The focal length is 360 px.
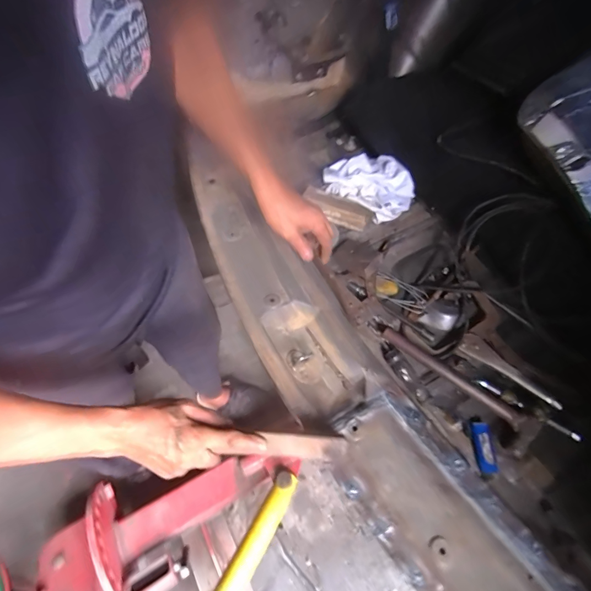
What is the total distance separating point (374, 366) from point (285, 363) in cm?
14.2

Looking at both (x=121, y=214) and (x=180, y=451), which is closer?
(x=121, y=214)

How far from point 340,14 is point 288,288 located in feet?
2.713

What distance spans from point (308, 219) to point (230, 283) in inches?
7.84

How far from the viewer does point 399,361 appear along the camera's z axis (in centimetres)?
58.3

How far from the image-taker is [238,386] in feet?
4.119

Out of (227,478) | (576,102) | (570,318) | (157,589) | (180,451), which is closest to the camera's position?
(180,451)

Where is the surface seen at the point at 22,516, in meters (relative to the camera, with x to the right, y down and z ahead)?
(-0.791, 0.641, 1.036)

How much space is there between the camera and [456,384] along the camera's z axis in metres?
0.555

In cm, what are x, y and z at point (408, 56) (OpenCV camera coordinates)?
(28.9, -61.0, 91.3)

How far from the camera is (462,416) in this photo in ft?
1.810

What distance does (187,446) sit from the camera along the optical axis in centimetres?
41.4

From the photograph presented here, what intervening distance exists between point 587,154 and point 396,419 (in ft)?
1.640

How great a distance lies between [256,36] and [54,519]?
1378 millimetres

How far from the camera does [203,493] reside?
95.0 centimetres

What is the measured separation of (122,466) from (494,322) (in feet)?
3.137

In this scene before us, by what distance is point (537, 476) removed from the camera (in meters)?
0.513

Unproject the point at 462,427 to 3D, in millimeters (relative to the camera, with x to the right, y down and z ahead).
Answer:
(254, 201, 545)

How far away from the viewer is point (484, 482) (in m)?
0.491

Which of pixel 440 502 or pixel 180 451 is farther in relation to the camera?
pixel 440 502

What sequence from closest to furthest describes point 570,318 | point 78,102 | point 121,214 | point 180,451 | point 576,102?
point 78,102, point 121,214, point 180,451, point 576,102, point 570,318

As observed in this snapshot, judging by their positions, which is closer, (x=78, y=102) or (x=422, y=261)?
(x=78, y=102)

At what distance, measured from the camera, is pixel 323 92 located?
1.030 meters
